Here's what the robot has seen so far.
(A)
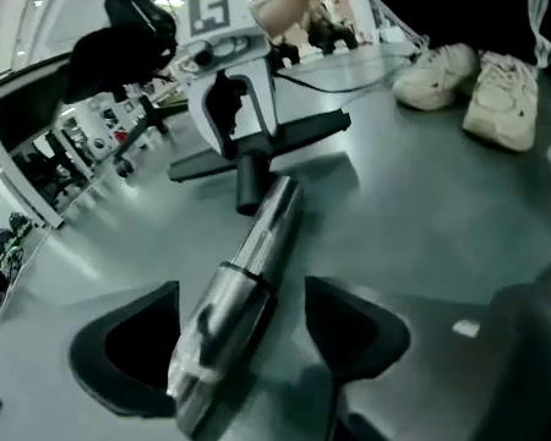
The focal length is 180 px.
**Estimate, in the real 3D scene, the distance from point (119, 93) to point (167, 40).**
12.6 in

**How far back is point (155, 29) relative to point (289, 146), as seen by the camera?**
6.3 in

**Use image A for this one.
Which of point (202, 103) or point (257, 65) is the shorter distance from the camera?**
point (257, 65)

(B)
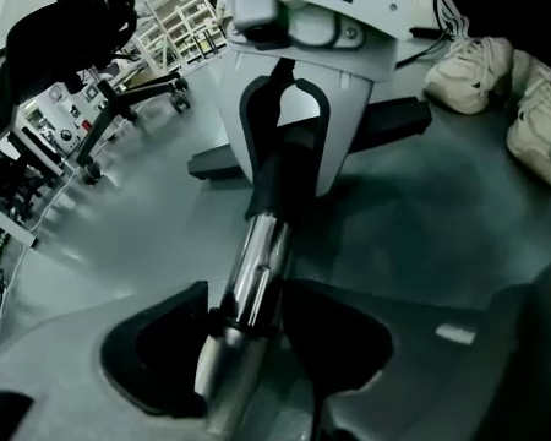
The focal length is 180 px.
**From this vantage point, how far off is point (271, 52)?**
4.2 in

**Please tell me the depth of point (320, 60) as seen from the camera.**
4.1 in

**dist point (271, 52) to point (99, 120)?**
28.3 in

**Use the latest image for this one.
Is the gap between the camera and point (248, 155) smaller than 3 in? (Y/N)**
N

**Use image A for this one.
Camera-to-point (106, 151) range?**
78.0 in

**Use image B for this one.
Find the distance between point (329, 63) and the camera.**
4.1 in

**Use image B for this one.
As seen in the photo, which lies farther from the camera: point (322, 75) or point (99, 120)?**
point (99, 120)

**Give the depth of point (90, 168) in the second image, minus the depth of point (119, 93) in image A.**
-4.6 in

